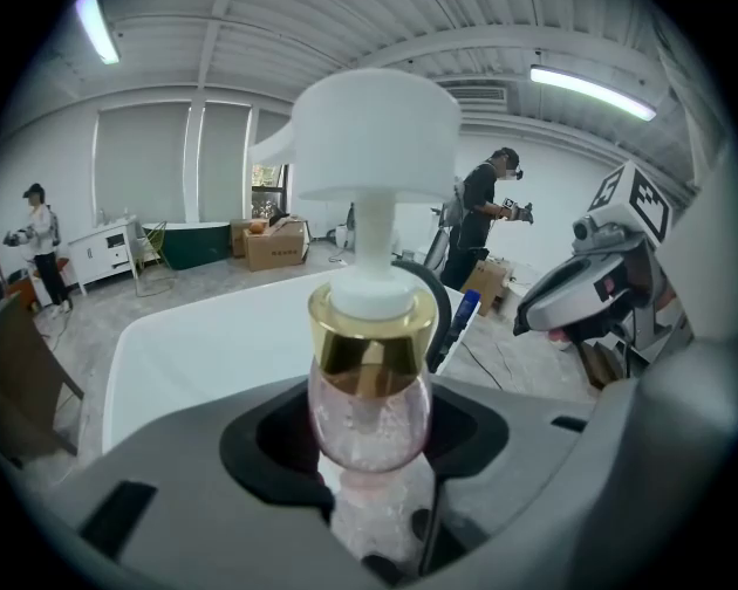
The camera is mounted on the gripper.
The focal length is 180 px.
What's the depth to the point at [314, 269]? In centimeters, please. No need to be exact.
248 centimeters
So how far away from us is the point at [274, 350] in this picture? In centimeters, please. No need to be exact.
83 centimeters
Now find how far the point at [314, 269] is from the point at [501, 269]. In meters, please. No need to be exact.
2.47 meters
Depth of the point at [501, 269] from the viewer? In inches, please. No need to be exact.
71 inches
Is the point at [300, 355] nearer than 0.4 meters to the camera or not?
no
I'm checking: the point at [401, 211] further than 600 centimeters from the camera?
no
